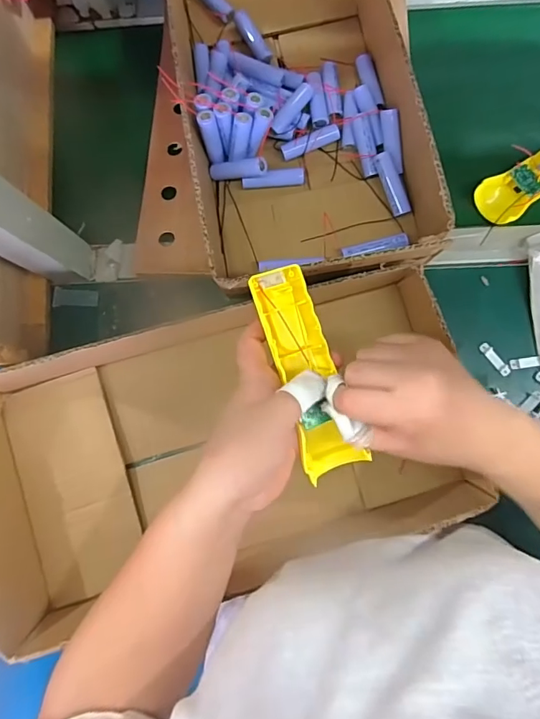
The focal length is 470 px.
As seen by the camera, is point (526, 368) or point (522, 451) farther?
point (526, 368)

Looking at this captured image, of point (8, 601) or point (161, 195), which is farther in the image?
point (161, 195)

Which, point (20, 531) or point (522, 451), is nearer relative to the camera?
point (522, 451)

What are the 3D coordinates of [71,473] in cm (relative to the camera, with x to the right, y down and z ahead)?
(-18.5, 9.9, 46.5)

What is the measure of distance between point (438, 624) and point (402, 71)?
426 millimetres

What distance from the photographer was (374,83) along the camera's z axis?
17.89 inches

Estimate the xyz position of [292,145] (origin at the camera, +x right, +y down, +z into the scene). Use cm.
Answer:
(2.5, -22.9, 45.9)

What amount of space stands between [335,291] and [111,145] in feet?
1.577

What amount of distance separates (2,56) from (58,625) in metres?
0.537

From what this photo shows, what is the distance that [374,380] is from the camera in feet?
1.021

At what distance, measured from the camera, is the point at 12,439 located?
18.37 inches

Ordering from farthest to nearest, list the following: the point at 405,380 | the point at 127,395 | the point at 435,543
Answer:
the point at 127,395 > the point at 435,543 > the point at 405,380

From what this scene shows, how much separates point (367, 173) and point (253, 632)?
396 millimetres

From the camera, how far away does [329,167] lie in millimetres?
473

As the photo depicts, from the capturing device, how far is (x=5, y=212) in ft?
1.091

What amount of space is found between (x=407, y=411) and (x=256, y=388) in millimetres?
100

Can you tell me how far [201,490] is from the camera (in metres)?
0.317

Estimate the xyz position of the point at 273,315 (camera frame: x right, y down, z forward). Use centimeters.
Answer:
(0.3, -3.7, 35.3)

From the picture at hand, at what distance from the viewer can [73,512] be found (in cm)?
47.0

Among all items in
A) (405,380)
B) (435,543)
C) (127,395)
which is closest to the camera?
(405,380)

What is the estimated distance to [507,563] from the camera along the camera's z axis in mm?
340

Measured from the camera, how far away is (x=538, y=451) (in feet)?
1.083

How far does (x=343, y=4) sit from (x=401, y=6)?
7.2 cm
